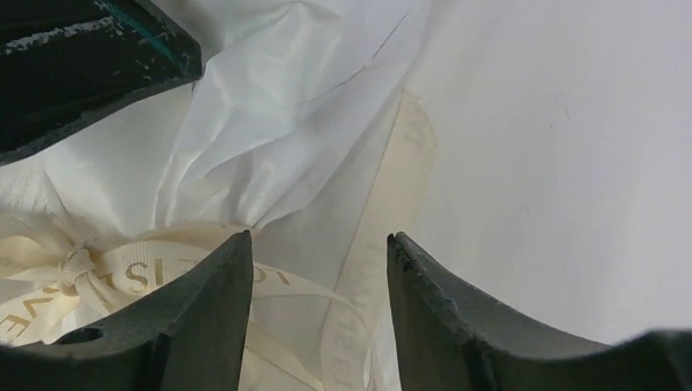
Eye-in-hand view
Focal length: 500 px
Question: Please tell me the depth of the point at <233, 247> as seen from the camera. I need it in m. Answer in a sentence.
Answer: The distance between the lens and the point at <233, 247> is 0.126 m.

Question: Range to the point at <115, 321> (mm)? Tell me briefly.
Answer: The point at <115, 321> sits 81 mm from the camera.

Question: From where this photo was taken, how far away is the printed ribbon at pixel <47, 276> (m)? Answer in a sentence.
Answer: The depth of the printed ribbon at pixel <47, 276> is 0.158 m.

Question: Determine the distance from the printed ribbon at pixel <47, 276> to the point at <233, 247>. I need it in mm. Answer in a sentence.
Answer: The actual distance between the printed ribbon at pixel <47, 276> and the point at <233, 247> is close to 78 mm.

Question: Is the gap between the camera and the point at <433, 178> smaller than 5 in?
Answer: no

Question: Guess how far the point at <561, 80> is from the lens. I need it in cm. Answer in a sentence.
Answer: Looking through the camera, the point at <561, 80> is about 24.6 cm away.

